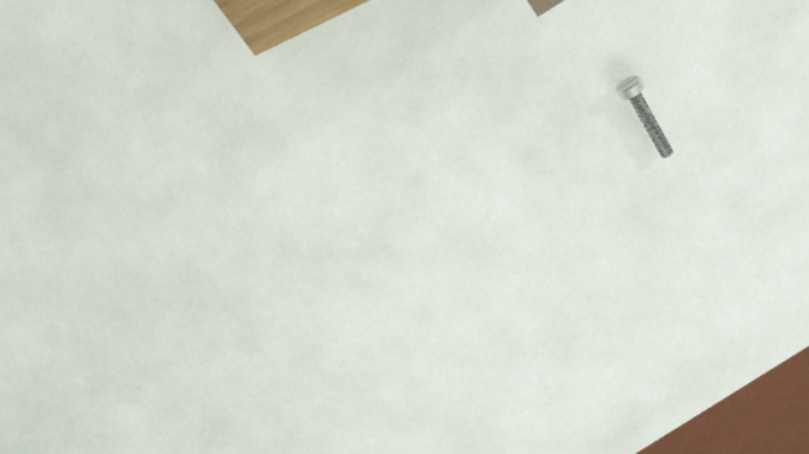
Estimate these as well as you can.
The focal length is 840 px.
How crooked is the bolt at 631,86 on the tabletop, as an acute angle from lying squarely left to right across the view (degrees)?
56
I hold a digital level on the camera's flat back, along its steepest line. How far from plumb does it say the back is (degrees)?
63
